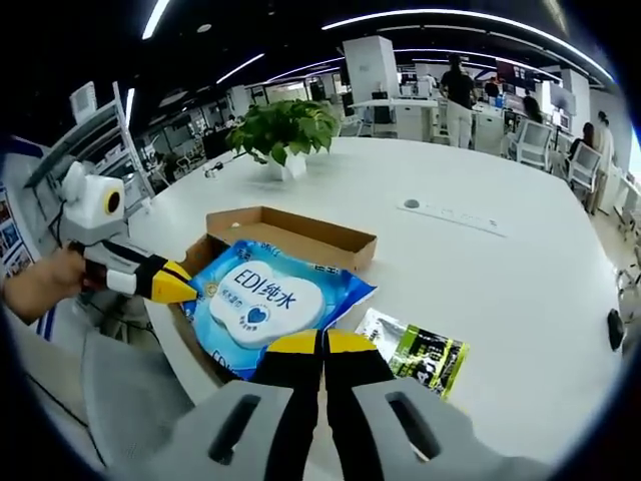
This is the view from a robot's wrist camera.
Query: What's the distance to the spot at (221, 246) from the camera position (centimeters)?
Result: 36.9 cm
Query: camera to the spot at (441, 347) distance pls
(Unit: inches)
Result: 8.6 in
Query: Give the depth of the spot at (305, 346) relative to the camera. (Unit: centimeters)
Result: 8.8 cm
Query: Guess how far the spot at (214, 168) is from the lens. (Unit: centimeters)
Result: 105.7 cm
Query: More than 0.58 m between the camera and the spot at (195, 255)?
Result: no
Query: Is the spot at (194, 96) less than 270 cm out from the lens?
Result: no
